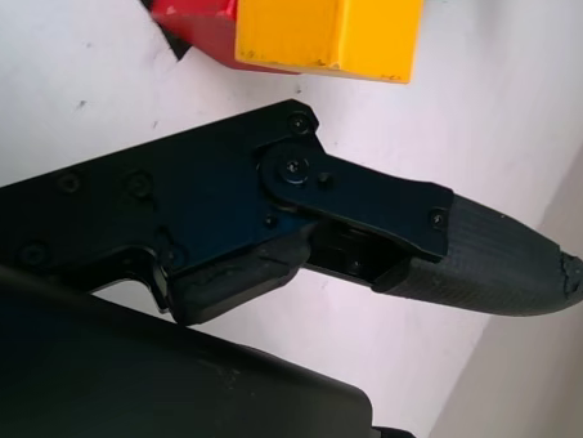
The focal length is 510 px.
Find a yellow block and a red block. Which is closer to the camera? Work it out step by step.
Yellow block: pixel (331, 14), depth ≈ 14.7 cm
Red block: pixel (196, 14), depth ≈ 17.6 cm
Compare the depths: 14.7 < 17.6
Closer: yellow block
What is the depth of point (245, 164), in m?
0.089
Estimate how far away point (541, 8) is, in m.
0.531
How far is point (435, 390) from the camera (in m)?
0.637
